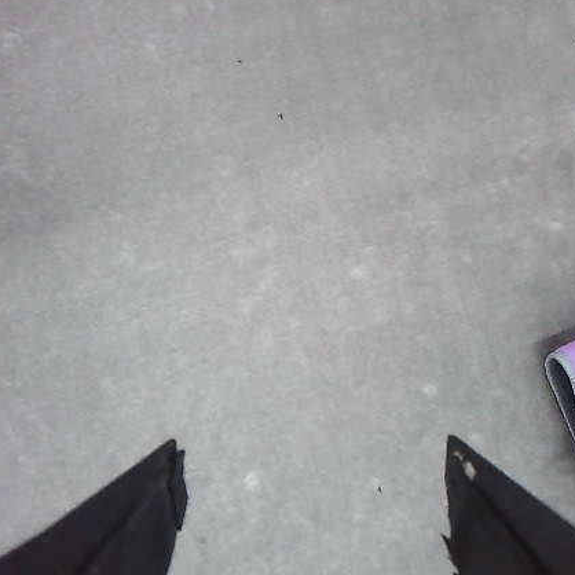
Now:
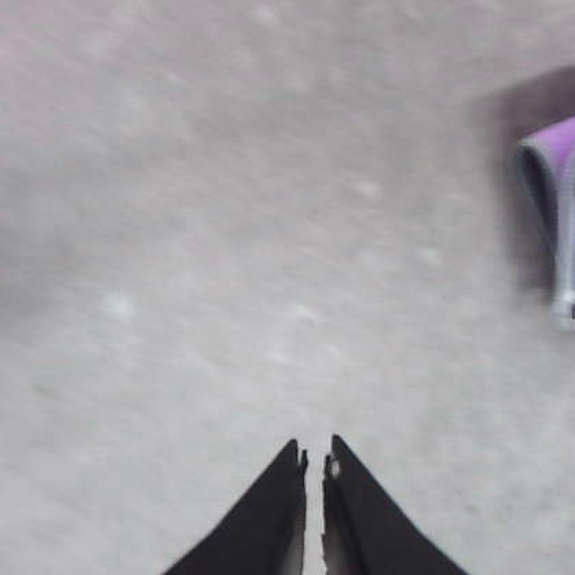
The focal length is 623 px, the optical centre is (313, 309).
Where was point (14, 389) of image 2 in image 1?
[185, 538]
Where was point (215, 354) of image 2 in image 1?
[315, 514]
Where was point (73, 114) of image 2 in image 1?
[228, 351]
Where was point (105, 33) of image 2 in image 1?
[250, 295]
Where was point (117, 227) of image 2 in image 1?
[253, 426]
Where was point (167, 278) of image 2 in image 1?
[284, 460]
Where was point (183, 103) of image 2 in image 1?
[299, 338]
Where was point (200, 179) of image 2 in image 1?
[308, 390]
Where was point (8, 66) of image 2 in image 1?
[189, 323]
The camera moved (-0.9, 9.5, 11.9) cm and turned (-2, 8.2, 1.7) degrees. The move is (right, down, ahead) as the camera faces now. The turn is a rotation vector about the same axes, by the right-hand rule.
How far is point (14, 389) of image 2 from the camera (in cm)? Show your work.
Same point in image 1: (185, 538)
Lens distortion: small
Without the rotation = (185, 538) rotated by (2, -8.2, -1.7) degrees = (98, 527)
Parallax in y = 527 − 389 = 138 px
Pixels from centre = 527 − 309 = 218 px
Depth = (focal length × move down − pixels from centre × move ahead) / parallax = (623 × 9.5 − 218 × 11.9) / 138 = (5918.5 − 2594.2) / 138 = 3324.3 / 138 = 24.1 cm
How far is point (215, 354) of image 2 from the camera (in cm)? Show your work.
Same point in image 1: (315, 514)
Lens distortion: small
Without the rotation = (315, 514) rotated by (2, -8.2, -1.7) degrees = (232, 493)
Parallax in y = 493 − 354 = 139 px
Pixels from centre = 493 − 309 = 184 px
Depth = (focal length × move down − pixels from centre × move ahead) / parallax = (623 × 9.5 − 184 × 11.9) / 139 = (5918.5 − 2189.6) / 139 = 3728.9 / 139 = 26.8 cm
